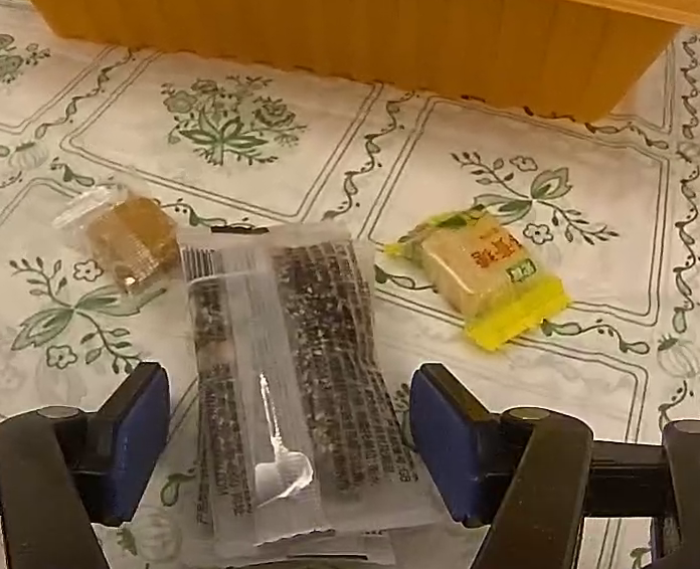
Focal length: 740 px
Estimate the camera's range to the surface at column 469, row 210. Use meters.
0.197 meters.
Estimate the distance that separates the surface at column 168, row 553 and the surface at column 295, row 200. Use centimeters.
10.8 centimeters.
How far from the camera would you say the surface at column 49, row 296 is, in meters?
0.188 meters.
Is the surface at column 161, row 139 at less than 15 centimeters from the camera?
No.
